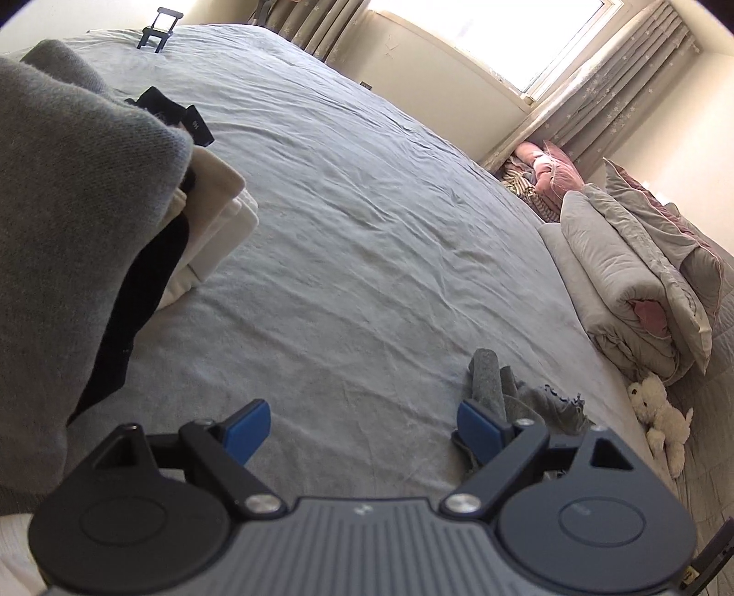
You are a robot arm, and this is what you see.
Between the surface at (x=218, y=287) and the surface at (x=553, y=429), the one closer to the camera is the surface at (x=218, y=287).
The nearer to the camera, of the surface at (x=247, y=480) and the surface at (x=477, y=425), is the surface at (x=247, y=480).
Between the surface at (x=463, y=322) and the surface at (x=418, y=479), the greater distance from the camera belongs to the surface at (x=463, y=322).
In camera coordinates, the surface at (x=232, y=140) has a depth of 38.3 centimeters.
